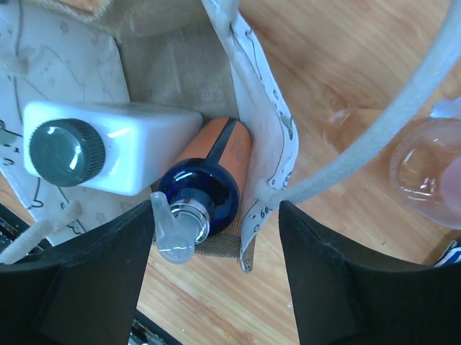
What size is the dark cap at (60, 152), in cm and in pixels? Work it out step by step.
Actual span ≈ 3.7 cm
Edges: (29, 152), (104, 152)
Span in the image = 104 − 29 = 75 px
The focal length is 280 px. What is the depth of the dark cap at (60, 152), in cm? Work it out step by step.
Depth = focal length × actual span / span in the image = 280 × 3.7 / 75 = 13.8 cm
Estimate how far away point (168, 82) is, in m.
0.304
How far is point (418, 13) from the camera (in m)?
0.262
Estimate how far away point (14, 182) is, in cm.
17.9
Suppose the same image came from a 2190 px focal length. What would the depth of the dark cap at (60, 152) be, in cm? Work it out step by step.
Depth = focal length × actual span / span in the image = 2190 × 3.7 / 75 = 108.0 cm
